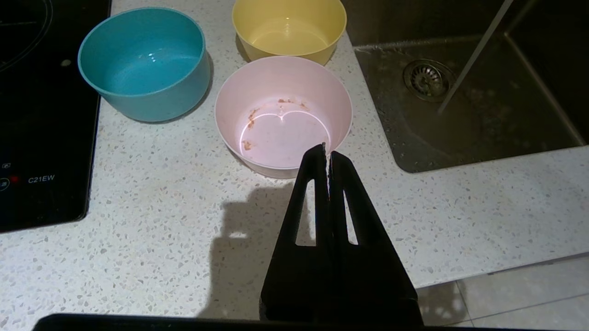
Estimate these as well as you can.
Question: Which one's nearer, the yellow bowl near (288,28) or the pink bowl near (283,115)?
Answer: Looks like the pink bowl.

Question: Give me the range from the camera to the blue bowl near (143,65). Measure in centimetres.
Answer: It's 33.1 centimetres away.

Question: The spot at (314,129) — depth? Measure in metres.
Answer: Roughly 0.308 metres from the viewpoint.

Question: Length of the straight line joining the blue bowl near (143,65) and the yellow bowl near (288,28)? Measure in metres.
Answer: approx 0.174 metres

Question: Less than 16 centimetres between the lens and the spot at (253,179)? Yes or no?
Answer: No.

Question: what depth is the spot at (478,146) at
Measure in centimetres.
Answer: Depth: 58.9 centimetres.

